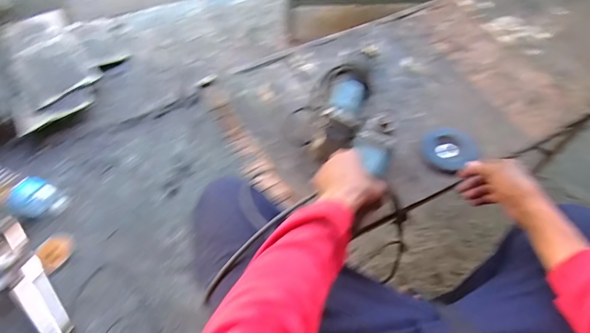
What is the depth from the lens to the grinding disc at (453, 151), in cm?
65.2
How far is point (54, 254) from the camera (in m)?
0.912
